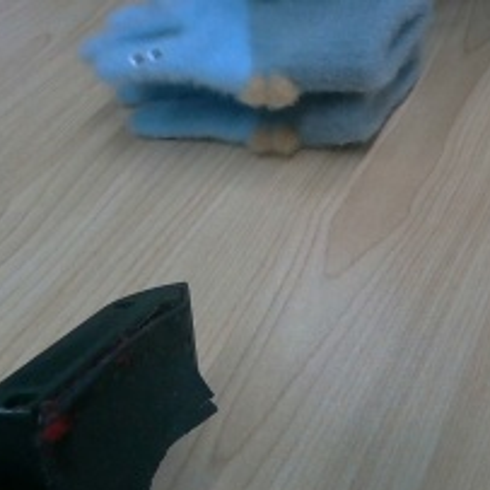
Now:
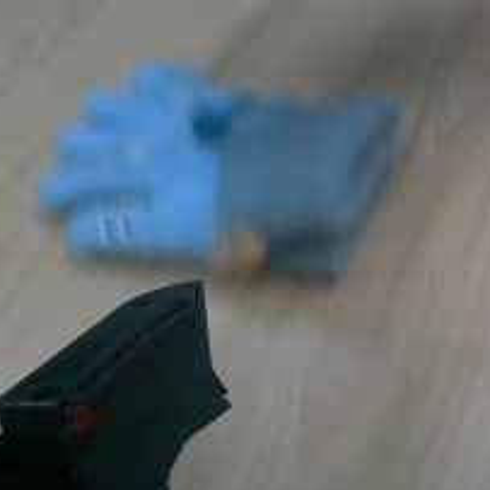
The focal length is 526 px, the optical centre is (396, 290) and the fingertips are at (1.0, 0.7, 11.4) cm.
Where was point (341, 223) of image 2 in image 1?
[376, 81]
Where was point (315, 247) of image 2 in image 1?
[347, 105]
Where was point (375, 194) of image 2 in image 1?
[407, 68]
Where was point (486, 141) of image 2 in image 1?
out of view
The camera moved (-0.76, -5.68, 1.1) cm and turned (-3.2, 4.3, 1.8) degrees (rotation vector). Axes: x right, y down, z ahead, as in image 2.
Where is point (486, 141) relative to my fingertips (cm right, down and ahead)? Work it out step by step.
In image 1: out of view, so can't triangulate
Estimated depth: about 20.8 cm
Right of the camera = (x - centre x) * depth / focal length = (486 - 396) * 20.8 / 526 = 3.6 cm
Down from the camera = (y - centre y) * depth / focal length = (141 - 290) * 20.8 / 526 = -5.9 cm
Offset = (right, down, depth) - fingertips = (3.6, -5.9, 20.8) - (1.0, 0.7, 11.4) = (2.6, -6.6, 9.4) cm
Would the fingertips close on that exact spot? no
